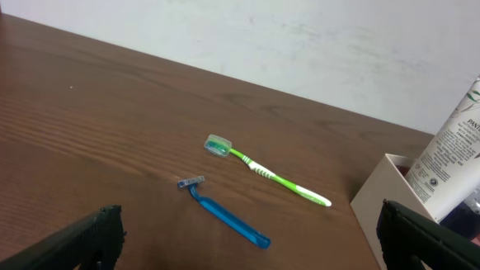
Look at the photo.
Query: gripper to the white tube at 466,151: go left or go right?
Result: Right
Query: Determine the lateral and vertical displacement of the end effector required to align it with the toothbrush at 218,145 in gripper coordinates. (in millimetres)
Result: 36 millimetres left, then 123 millimetres down
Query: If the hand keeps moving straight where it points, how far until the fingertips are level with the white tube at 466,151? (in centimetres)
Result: 13.0 centimetres
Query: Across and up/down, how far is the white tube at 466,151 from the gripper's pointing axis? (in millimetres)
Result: 198 millimetres right, then 55 millimetres down
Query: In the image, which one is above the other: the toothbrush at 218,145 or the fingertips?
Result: The toothbrush at 218,145
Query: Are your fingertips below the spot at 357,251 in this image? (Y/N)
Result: N
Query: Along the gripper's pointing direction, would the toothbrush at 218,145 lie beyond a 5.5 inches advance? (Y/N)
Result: Y
